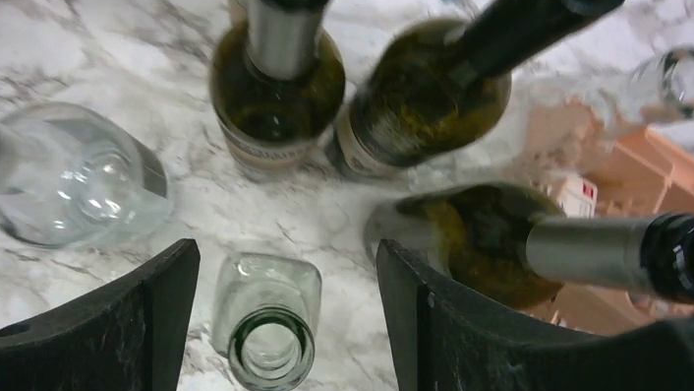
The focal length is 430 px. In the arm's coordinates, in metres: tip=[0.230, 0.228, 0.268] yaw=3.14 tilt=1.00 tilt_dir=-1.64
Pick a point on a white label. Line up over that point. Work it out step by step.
White label: pixel (361, 162)
Where the gripper would land: (273, 248)
Offset right in the image ≈ 0.064 m
Offset up in the image ≈ 0.065 m
Image right, in the arm's axes = (cos(yaw), sin(yaw)) = (cos(3.14), sin(3.14)) = (-1.000, 0.002)
Image up, in the arm's axes = (-sin(yaw), cos(yaw)) = (-0.002, -1.000)
Move = offset right × image right + offset up × image up = 0.064 × (-1.000, 0.002) + 0.065 × (-0.002, -1.000) = (-0.064, -0.065) m
New position = tip + move = (0.230, 0.228) + (-0.064, -0.065) = (0.166, 0.163) m
Length of the move = √((-0.064)² + (-0.065)²) = 0.091 m
Lined up already (within 0.02 m)? 0.091 ≥ 0.02, so no
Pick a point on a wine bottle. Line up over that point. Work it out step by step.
Wine bottle: pixel (276, 78)
Where the gripper would land: (273, 248)
Offset right in the image ≈ -0.004 m
Offset up in the image ≈ 0.074 m
Image right, in the arm's axes = (cos(yaw), sin(yaw)) = (cos(3.14), sin(3.14)) = (-1.000, 0.002)
Image up, in the arm's axes = (-sin(yaw), cos(yaw)) = (-0.002, -1.000)
Move = offset right × image right + offset up × image up = -0.004 × (-1.000, 0.002) + 0.074 × (-0.002, -1.000) = (0.004, -0.074) m
New position = tip + move = (0.230, 0.228) + (0.004, -0.074) = (0.234, 0.154) m
Length of the move = √(0.004² + (-0.074)²) = 0.074 m
Lined up already (within 0.02 m)? 0.074 ≥ 0.02, so no
